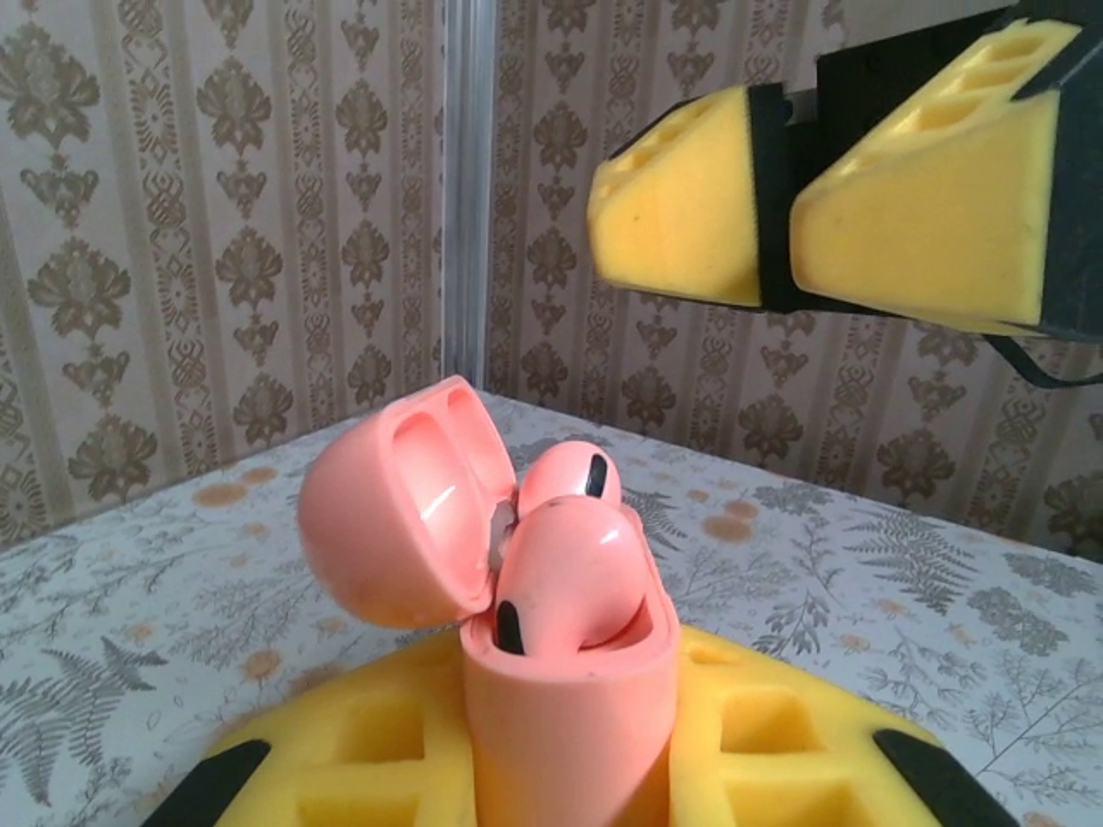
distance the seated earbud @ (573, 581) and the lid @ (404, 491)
About 18 millimetres.
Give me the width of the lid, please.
About 20 millimetres.
